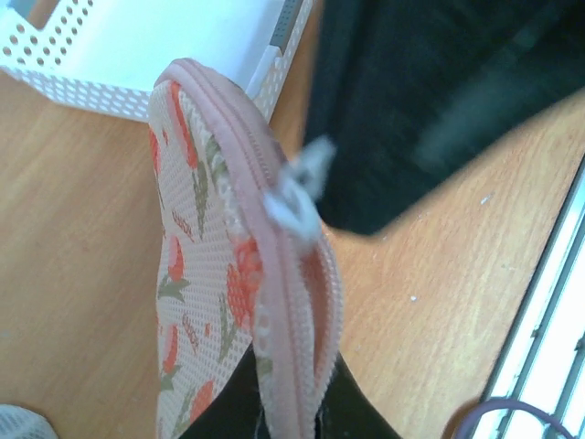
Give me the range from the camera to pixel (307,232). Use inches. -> The camera is 2.6 in from pixel (307,232).
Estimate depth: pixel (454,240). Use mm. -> Depth: 311 mm.
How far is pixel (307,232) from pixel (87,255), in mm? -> Somewhere around 364 mm.
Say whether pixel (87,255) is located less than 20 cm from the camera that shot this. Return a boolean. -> false
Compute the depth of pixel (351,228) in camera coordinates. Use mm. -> Somewhere near 62 mm.
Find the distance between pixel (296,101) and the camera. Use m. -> The camera is 0.376 m from pixel (296,101).
